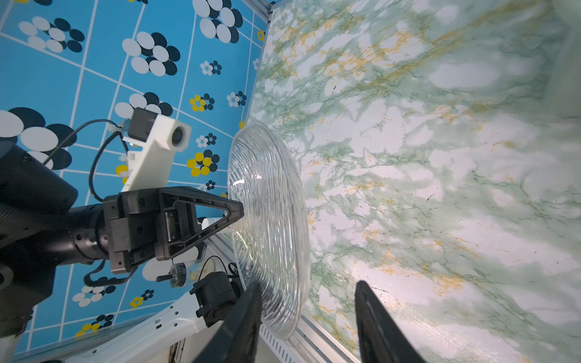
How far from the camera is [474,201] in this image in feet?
0.899

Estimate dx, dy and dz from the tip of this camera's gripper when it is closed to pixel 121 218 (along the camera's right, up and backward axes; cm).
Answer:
(-16.4, 1.6, -8.8)

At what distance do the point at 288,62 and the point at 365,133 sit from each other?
1.043ft

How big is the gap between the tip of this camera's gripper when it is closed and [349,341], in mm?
341

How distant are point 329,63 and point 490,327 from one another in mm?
498

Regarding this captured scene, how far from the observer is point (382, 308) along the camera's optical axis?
75mm

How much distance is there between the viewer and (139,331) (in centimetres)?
37.5

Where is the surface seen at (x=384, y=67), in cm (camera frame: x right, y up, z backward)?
(15.5, 19.3, -38.1)

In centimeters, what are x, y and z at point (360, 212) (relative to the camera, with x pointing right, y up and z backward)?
(10.7, -6.0, -36.9)

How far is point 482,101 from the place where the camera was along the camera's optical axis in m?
0.283

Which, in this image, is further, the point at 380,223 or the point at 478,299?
the point at 380,223

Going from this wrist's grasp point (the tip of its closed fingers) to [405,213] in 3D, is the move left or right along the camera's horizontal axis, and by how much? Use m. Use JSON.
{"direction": "right", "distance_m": 0.164}

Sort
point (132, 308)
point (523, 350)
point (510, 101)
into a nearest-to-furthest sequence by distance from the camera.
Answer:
point (523, 350) → point (510, 101) → point (132, 308)

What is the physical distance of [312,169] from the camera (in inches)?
17.73

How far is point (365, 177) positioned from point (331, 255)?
0.154 meters

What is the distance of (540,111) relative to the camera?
24.7cm

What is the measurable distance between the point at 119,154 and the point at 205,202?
450mm

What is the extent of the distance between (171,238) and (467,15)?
19.45 inches

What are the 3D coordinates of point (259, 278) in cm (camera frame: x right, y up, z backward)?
(-4.2, -9.4, -20.1)

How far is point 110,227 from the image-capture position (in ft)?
0.599

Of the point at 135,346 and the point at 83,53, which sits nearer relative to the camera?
the point at 135,346

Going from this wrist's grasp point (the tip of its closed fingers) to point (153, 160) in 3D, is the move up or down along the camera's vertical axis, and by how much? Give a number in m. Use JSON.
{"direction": "up", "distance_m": 0.068}

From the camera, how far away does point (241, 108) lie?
682 mm

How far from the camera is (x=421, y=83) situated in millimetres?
337

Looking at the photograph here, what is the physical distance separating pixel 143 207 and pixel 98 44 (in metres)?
0.470

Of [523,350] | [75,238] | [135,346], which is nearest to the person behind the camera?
[75,238]

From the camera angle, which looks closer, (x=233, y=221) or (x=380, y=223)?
(x=233, y=221)
